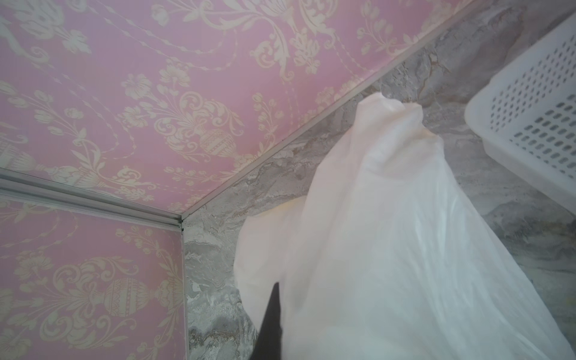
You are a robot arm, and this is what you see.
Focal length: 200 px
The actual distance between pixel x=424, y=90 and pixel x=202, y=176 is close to 23 inches.
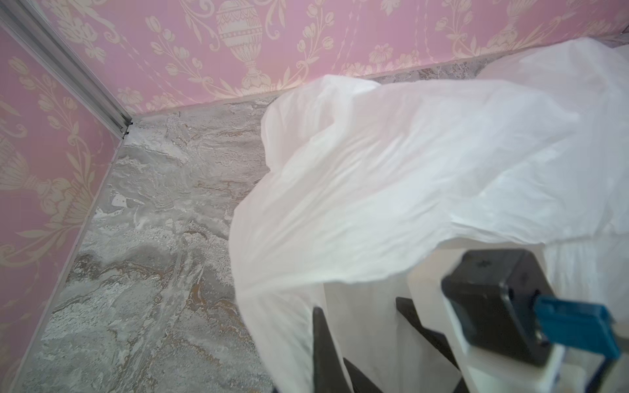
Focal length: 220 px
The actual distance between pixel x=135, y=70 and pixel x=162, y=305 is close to 17 inches.
